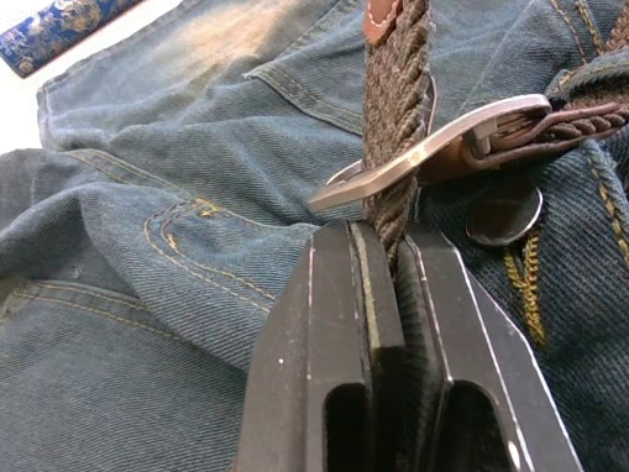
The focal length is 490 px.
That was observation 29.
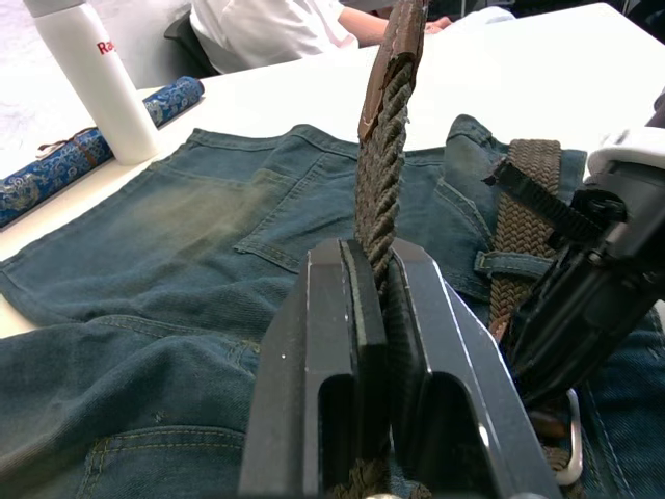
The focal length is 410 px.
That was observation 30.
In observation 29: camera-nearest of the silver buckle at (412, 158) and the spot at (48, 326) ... the silver buckle at (412, 158)
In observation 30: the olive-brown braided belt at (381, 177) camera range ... 8.1 cm
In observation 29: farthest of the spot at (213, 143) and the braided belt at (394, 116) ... the spot at (213, 143)
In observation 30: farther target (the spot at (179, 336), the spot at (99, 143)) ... the spot at (99, 143)
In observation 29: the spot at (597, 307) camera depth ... 7.7 cm
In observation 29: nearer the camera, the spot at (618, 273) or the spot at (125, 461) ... the spot at (618, 273)
